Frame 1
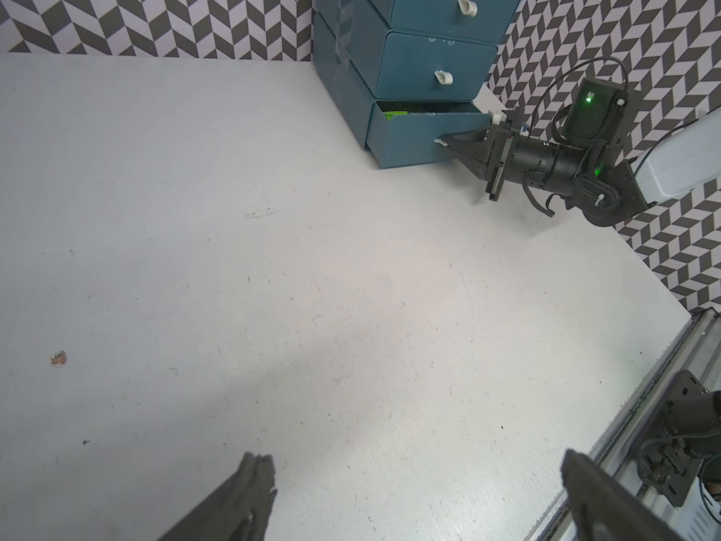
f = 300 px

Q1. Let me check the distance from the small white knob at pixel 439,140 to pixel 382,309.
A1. Approx. 27 cm

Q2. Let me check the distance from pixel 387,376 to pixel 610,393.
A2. Approx. 31 cm

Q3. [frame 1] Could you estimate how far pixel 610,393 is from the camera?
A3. Approx. 35 cm

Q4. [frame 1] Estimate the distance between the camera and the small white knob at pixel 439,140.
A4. Approx. 46 cm

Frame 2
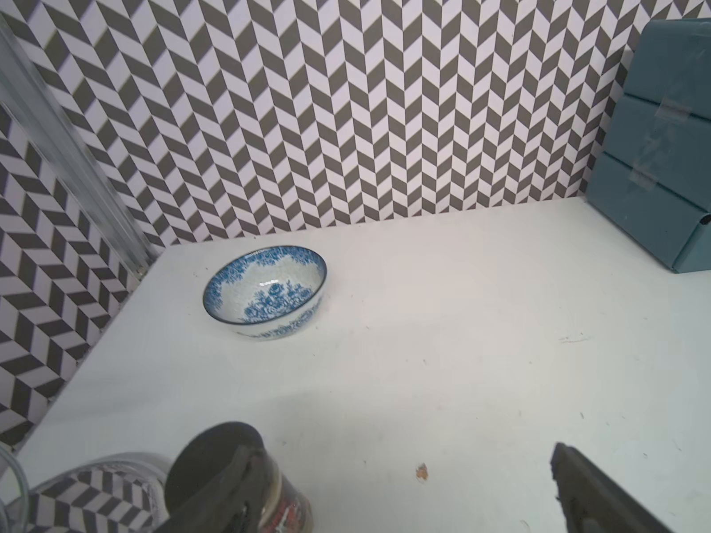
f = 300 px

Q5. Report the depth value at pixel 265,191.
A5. Approx. 48 cm

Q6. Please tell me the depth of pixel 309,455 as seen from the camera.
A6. Approx. 24 cm

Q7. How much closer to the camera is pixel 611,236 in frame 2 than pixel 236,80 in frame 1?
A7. 10 cm

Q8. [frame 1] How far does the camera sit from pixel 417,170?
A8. Approx. 50 cm

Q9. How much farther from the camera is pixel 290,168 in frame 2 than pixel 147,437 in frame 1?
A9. 21 cm

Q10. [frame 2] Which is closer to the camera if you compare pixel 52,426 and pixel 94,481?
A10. Pixel 94,481

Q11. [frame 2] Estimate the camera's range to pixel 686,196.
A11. Approx. 32 cm

